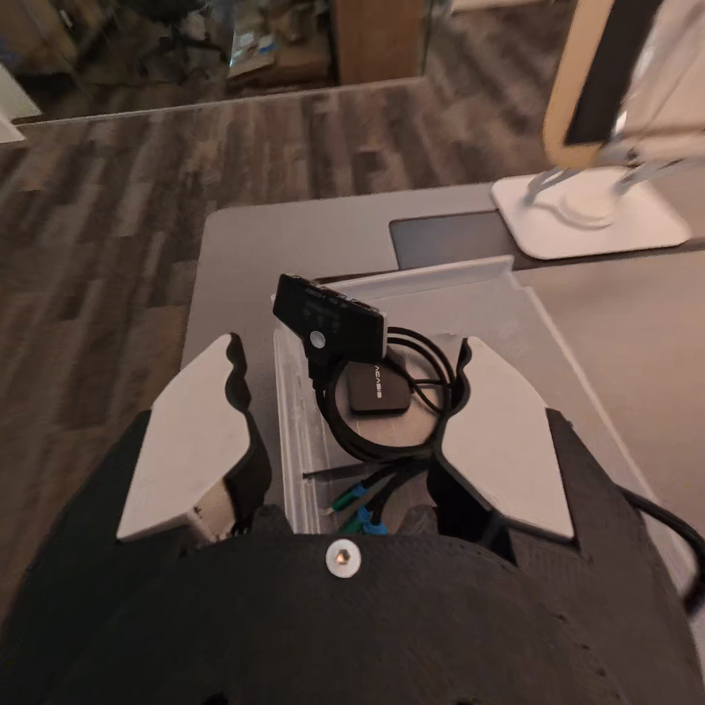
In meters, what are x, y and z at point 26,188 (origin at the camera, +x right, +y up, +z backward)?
(-1.923, 0.967, -1.745)

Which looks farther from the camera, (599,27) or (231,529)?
(599,27)

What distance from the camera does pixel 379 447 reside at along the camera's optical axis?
9.84 inches

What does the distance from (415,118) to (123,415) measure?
2.30m

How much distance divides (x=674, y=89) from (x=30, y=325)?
1.95 meters

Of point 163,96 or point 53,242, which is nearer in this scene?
point 53,242

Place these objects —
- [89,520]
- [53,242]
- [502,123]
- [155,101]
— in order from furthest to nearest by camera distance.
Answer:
[155,101] > [502,123] > [53,242] > [89,520]

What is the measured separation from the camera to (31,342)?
1.23 meters

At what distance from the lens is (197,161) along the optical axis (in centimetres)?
179.6

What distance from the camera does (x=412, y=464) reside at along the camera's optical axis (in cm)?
23.2

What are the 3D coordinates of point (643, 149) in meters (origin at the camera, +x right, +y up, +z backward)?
(0.254, 0.177, -0.258)

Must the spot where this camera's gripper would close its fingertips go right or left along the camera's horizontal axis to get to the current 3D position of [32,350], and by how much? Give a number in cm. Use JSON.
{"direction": "left", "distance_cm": 130.7}

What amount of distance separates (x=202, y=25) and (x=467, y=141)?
232.1 centimetres

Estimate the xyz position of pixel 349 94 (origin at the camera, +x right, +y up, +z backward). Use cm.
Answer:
(-1.9, 182.3, -209.4)

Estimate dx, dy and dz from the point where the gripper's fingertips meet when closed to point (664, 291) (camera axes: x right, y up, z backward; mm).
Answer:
(380, 67, -216)

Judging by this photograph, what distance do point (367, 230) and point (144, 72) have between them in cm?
337.1

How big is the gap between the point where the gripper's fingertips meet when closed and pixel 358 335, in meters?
0.06

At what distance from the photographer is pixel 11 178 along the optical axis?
1.80 meters

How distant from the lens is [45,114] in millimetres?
2167

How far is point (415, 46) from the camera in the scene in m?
1.98

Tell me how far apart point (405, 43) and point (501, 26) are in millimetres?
1325

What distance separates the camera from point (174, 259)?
1.42 metres

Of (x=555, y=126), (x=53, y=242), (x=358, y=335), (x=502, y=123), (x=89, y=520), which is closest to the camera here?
(x=89, y=520)

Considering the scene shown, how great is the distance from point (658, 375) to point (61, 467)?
1506 millimetres

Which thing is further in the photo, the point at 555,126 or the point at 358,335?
the point at 555,126

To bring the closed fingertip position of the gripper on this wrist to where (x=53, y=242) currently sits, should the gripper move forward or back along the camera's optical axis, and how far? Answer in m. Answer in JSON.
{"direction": "forward", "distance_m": 1.367}

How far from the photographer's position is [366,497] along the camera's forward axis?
26.6cm
